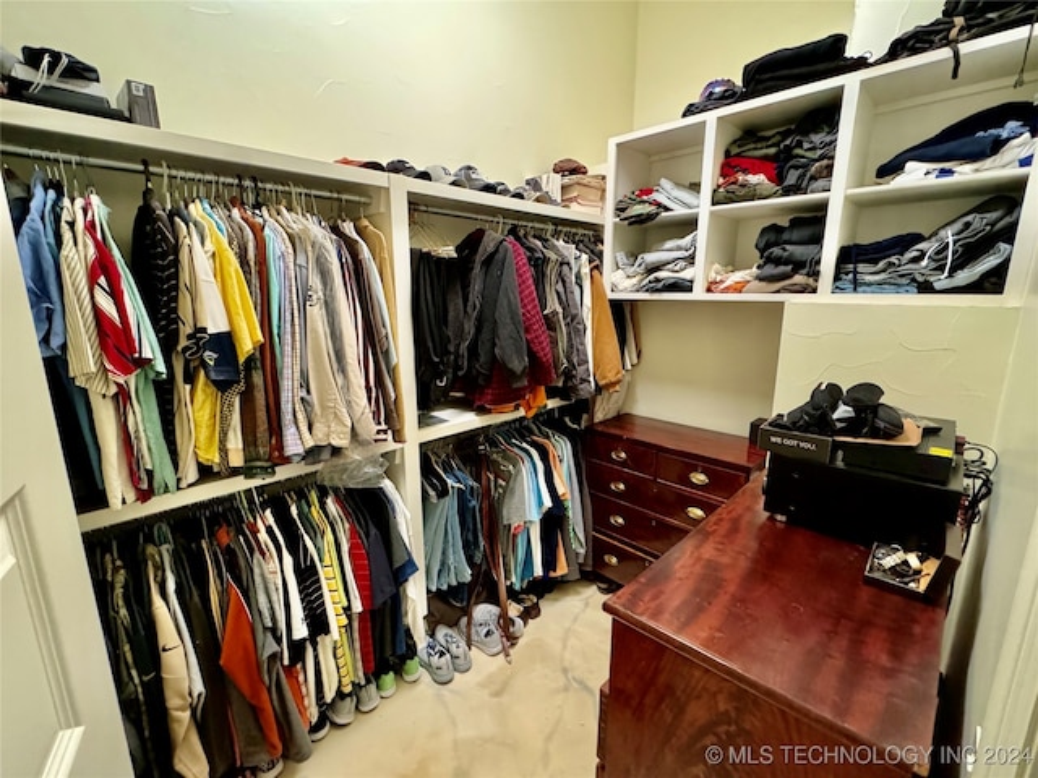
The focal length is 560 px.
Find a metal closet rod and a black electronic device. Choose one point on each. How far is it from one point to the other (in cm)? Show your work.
Metal closet rod: at (503, 219), depth ≈ 231.6 cm
Black electronic device: at (863, 503), depth ≈ 123.9 cm
Offset across the image ≈ 127.3 cm
Depth offset = 231.6 - 123.9 = 107.7 cm
Total distance = √(offset across the image² + depth offset²) = √(127.3² + 107.7²) = 166.7 cm
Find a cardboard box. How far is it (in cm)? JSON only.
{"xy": [909, 457], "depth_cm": 118.5}
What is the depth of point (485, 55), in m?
2.299
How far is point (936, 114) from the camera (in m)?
1.781
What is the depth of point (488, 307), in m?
1.920
